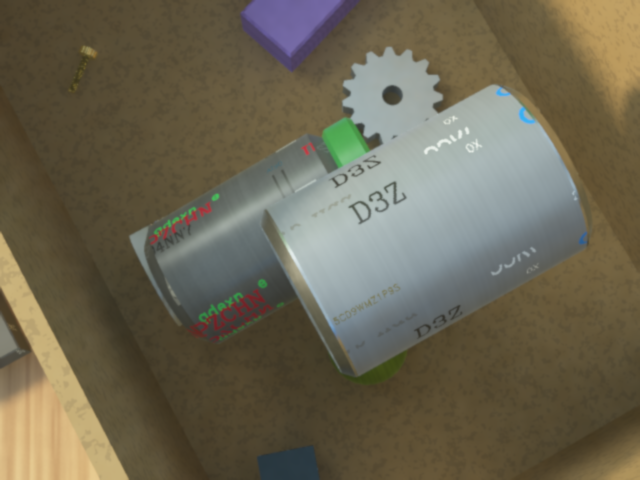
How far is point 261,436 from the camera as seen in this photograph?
575 millimetres

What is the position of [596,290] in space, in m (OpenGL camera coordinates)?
(0.143, -0.026, -0.587)

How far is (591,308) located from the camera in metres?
0.586

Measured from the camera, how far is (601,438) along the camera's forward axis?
1.758 ft

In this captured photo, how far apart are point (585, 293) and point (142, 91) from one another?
25.6 cm

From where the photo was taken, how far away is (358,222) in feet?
1.338

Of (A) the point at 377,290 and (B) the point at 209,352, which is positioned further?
(B) the point at 209,352

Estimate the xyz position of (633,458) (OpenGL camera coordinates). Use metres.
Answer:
(0.121, -0.084, -0.437)

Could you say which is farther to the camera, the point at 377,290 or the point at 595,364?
the point at 595,364

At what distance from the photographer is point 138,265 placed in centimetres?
58.9

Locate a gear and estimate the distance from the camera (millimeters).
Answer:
(383, 82), 593 millimeters

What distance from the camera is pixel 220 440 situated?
574mm

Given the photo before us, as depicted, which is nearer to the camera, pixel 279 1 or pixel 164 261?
pixel 164 261

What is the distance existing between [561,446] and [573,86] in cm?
18.1

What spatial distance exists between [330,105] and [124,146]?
11.1 centimetres

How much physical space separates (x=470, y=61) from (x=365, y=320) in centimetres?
24.4

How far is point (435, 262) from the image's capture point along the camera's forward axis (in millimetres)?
407

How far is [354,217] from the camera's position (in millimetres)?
409
